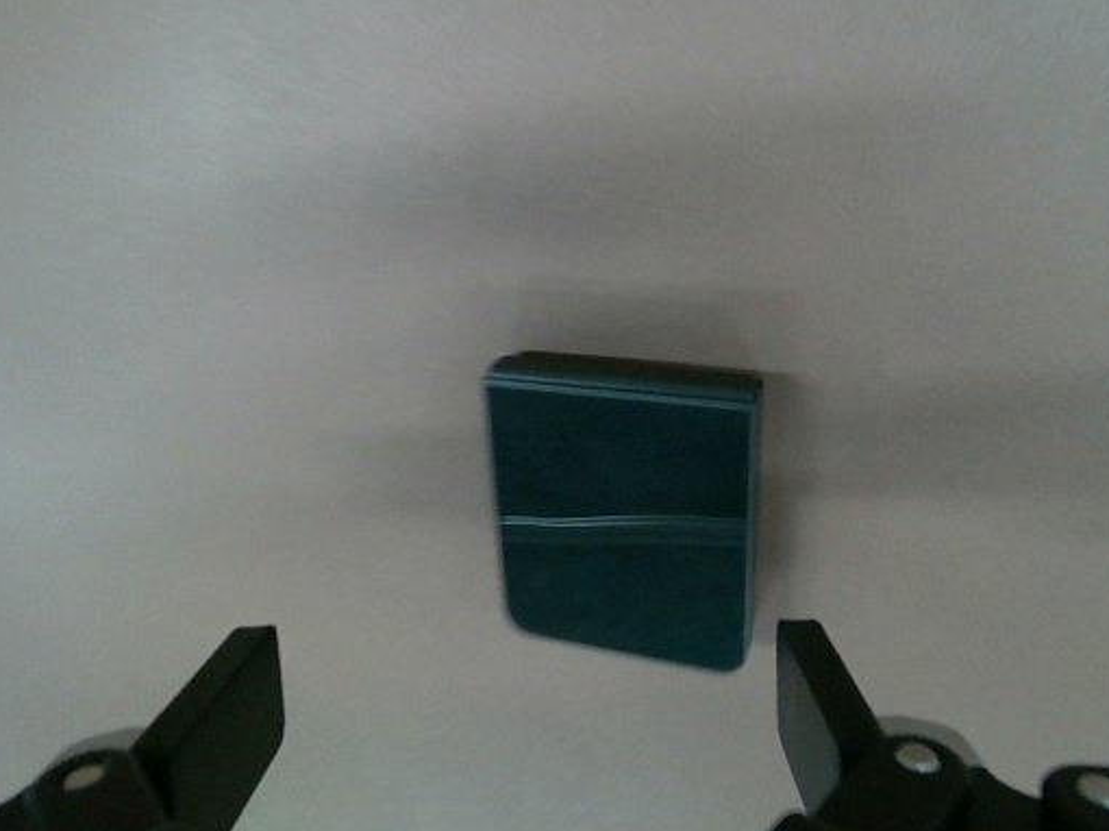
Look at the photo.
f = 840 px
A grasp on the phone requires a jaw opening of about 6.8 cm.
